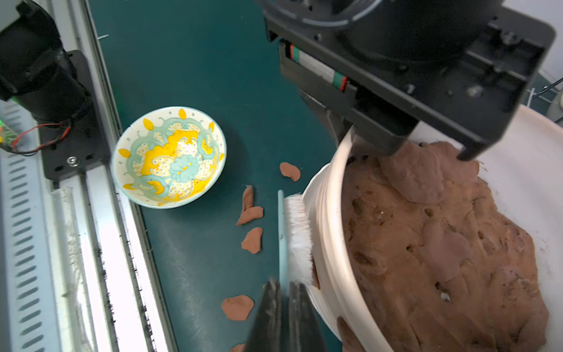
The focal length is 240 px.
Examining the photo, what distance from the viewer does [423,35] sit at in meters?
0.080

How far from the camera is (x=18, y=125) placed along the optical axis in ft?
1.075

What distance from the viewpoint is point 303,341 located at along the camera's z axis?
0.206 feet

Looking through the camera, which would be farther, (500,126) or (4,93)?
(4,93)

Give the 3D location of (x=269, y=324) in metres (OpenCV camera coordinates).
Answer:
(-0.004, 0.041, 0.073)

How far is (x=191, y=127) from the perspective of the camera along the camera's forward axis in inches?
12.41

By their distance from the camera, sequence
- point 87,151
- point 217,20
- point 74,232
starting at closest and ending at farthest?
point 74,232, point 87,151, point 217,20

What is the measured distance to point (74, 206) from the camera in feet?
0.985

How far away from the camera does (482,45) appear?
95mm

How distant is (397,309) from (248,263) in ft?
0.563

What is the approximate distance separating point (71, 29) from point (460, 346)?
0.654 m

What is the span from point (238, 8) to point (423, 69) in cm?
49.3

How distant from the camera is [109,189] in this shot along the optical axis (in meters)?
0.312

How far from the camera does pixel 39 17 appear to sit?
0.220 m

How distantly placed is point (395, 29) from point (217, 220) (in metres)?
0.278

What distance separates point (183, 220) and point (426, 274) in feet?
0.874

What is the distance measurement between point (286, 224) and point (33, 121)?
1.437ft

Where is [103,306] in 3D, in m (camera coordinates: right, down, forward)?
(-0.199, 0.135, 0.263)

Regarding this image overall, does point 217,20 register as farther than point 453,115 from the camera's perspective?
Yes

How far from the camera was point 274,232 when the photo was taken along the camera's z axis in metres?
0.309

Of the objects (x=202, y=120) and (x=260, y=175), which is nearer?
(x=202, y=120)

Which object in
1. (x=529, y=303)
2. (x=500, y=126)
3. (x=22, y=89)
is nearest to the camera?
(x=500, y=126)

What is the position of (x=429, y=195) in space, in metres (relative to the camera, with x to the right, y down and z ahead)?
(0.120, 0.014, 0.196)
